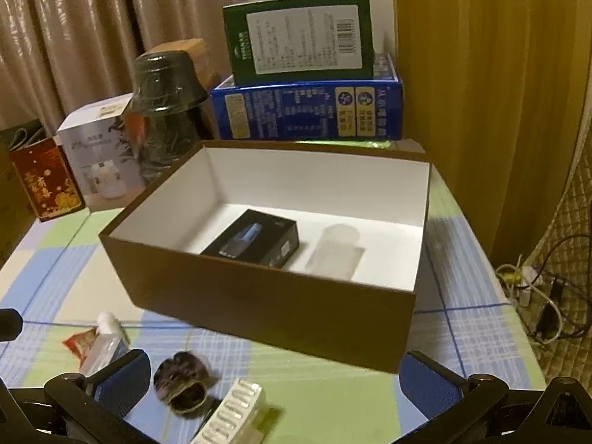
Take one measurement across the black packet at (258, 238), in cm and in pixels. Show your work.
True size ≈ 10.0 cm
Endpoints: (223, 231), (298, 246)
Size in the image = √((298 − 223)² + (246 − 231)²) = 76 px
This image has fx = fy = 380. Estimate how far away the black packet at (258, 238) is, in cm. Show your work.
Depth = focal length × true size ÷ size in the image = 380 × 10.0 ÷ 76 = 50.0 cm
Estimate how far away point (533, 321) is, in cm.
72.0
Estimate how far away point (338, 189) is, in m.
0.525
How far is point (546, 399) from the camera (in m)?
0.066
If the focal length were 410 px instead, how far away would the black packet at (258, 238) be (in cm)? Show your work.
Depth = focal length × true size ÷ size in the image = 410 × 10.0 ÷ 76 = 53.9 cm
